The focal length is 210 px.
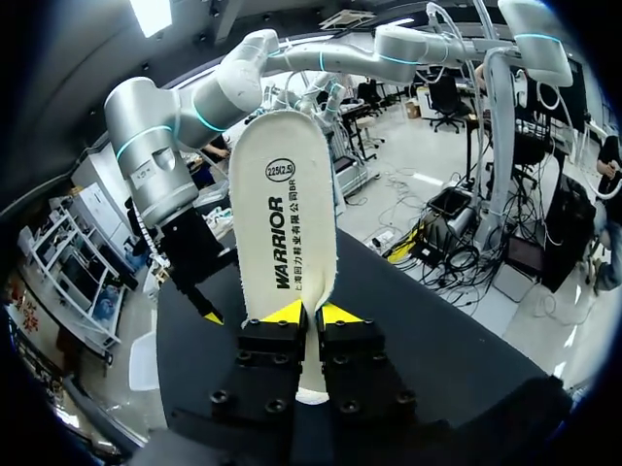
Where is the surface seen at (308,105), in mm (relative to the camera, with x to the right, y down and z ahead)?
(-33, -886, 1282)

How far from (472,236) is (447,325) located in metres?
1.049

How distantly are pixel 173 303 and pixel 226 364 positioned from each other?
0.369 meters

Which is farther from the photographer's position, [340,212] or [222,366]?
[340,212]

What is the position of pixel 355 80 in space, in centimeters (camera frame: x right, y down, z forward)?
(96.3, -341.2, 373.3)

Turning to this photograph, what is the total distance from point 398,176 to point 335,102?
103.0cm

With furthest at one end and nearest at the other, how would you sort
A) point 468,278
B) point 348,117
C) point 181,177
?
point 348,117, point 468,278, point 181,177

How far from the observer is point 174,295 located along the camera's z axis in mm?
595

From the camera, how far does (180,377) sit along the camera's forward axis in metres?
0.339

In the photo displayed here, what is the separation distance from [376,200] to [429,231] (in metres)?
0.818

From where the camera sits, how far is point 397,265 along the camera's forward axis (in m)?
1.193

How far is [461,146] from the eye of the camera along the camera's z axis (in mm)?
2126

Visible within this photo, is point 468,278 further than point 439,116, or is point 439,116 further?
point 439,116

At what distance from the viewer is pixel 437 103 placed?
239.0cm

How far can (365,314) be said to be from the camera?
0.354 metres

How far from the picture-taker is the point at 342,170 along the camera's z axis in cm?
182.1

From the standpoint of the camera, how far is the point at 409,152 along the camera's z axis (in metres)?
2.375
